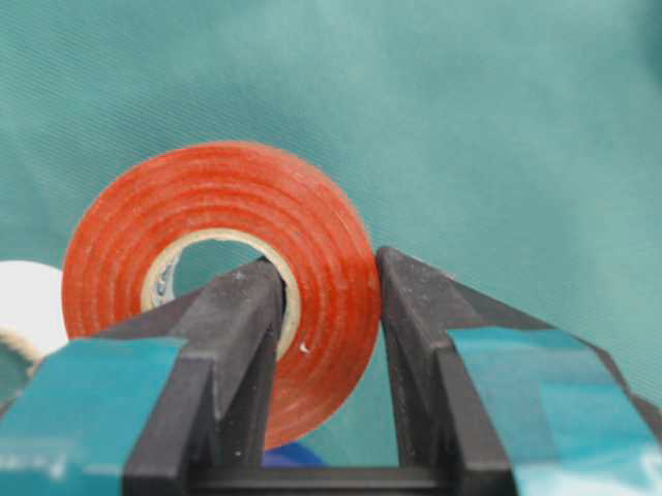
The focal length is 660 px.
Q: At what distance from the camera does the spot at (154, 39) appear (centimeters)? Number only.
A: 22.0
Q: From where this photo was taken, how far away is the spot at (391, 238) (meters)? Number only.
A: 0.223
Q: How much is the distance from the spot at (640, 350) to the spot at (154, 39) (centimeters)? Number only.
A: 18.1
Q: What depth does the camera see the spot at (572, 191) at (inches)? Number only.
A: 8.6
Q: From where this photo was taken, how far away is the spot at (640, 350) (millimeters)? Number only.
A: 97
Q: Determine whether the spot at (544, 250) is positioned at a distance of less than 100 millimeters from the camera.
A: No.
